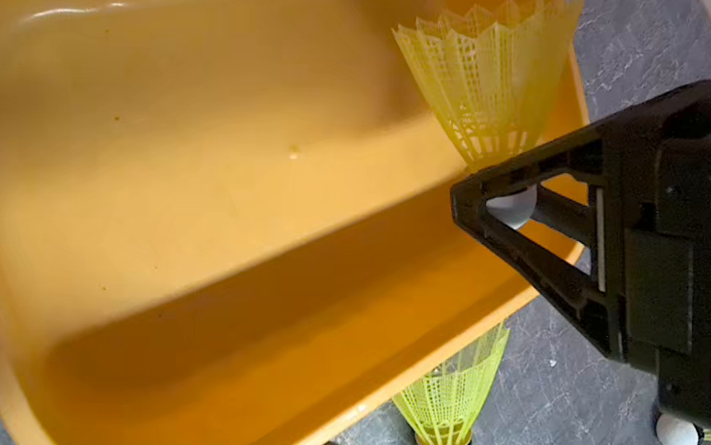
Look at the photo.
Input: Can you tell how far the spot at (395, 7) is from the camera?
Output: roughly 27 centimeters
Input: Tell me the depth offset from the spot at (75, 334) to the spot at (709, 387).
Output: roughly -7 centimeters
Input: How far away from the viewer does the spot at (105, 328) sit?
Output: roughly 20 centimeters
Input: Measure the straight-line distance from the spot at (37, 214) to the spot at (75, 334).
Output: roughly 4 centimeters
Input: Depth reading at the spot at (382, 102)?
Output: roughly 27 centimeters
